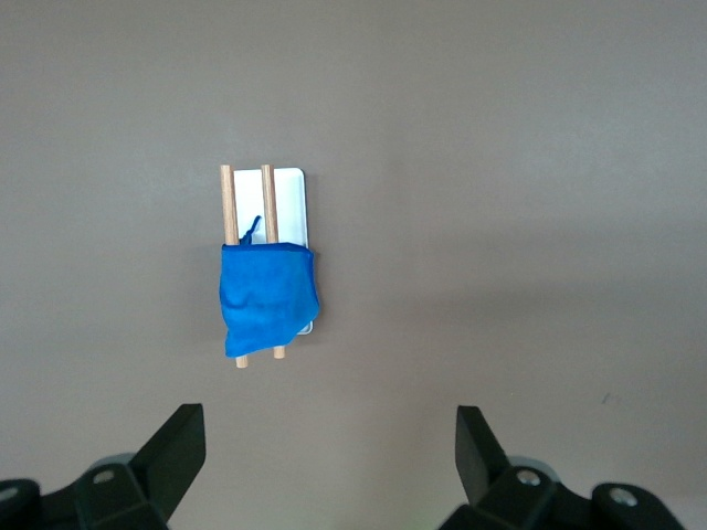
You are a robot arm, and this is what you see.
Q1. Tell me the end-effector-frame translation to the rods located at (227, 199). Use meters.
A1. Left by 0.14 meters, then up by 0.11 meters, then forward by 0.34 meters

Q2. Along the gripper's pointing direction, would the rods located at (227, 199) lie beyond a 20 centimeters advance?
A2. Yes

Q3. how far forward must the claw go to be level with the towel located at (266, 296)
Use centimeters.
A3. 35 centimeters

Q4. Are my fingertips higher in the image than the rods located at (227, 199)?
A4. No

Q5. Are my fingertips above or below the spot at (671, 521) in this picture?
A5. Above

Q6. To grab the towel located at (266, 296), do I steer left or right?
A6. Left

